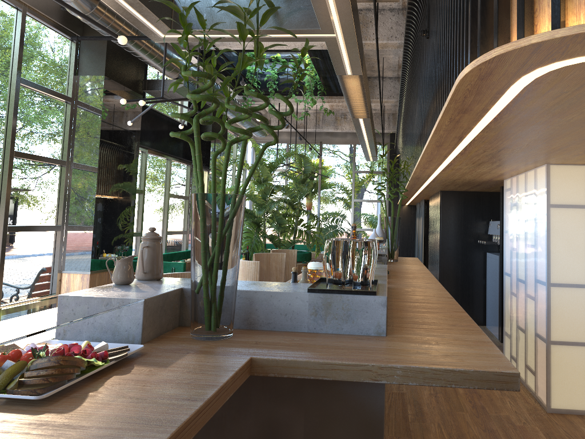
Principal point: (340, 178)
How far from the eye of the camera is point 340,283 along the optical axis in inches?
80.8

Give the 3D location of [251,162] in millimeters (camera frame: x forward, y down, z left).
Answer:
(14486, -481, 2566)

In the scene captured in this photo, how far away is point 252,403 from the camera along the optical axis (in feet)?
6.48

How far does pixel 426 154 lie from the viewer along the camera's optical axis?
3905 mm

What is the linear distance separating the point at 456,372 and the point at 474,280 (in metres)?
6.48

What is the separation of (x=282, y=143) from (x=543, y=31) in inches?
525

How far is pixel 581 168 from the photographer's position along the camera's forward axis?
4246 millimetres

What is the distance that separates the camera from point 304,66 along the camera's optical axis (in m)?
1.87

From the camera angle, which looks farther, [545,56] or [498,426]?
[498,426]

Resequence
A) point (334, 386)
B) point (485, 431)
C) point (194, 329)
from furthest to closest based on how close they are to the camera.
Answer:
point (485, 431), point (334, 386), point (194, 329)

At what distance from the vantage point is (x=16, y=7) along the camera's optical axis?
5535mm

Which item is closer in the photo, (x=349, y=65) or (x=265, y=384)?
(x=265, y=384)

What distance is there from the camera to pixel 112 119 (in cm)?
675

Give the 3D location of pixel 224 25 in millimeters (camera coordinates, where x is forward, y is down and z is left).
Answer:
(2245, -679, 517)

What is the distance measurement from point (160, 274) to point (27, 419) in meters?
1.20

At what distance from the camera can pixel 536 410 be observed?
414 centimetres

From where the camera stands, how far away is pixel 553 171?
4.27 metres

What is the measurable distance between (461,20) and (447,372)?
4.55 feet

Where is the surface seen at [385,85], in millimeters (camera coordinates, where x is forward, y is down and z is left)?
(10258, -1889, -896)

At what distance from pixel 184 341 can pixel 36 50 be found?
18.1 feet

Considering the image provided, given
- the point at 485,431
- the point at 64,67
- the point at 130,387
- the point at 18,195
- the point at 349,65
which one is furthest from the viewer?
the point at 64,67

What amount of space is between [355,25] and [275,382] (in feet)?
4.92

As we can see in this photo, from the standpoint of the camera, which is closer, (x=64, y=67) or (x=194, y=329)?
(x=194, y=329)
